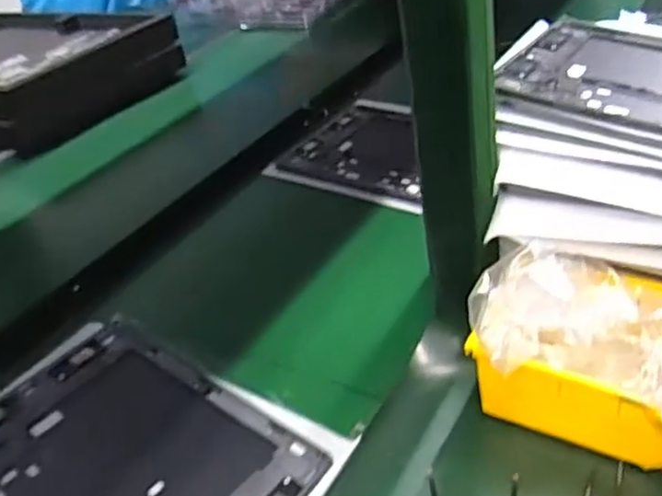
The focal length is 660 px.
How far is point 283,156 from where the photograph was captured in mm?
789

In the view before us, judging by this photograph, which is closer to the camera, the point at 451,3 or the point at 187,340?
the point at 451,3

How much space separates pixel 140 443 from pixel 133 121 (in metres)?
0.65

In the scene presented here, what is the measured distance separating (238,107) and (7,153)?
358 millimetres

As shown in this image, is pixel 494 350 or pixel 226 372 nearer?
pixel 494 350

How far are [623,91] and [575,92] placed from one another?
3.6cm

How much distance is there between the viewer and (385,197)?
0.68m

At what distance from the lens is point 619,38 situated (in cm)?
54.3

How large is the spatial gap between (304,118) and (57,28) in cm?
50.6

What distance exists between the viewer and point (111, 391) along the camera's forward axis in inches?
21.23

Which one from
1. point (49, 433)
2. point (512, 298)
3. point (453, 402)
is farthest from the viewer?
point (49, 433)

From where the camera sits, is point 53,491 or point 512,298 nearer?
point 512,298

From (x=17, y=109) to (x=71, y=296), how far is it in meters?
0.37

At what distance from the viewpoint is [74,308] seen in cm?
62.0

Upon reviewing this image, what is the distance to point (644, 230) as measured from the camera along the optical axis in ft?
1.40

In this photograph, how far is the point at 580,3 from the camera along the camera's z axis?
1168mm

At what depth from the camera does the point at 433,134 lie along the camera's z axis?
41.6 centimetres

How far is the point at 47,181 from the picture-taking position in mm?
951

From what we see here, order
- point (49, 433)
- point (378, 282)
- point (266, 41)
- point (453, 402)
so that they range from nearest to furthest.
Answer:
point (453, 402) < point (49, 433) < point (378, 282) < point (266, 41)

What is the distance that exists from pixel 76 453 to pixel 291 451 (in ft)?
0.51

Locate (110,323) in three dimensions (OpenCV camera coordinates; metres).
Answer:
(-0.182, 0.064, 0.600)

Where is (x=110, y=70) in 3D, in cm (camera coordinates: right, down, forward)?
(-29.6, -24.5, 97.5)

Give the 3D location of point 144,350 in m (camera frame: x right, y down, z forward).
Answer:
(-0.148, 0.083, 0.570)
